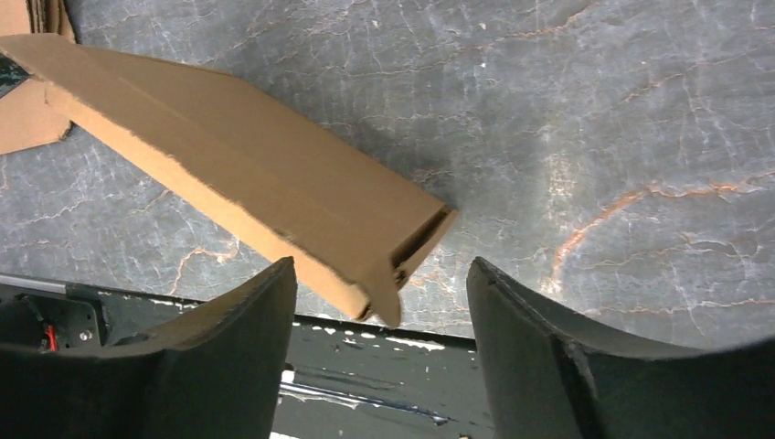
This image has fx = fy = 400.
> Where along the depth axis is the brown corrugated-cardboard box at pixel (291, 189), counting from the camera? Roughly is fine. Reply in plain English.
The depth is 18 cm.
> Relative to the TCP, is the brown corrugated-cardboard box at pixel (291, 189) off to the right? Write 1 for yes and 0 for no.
0
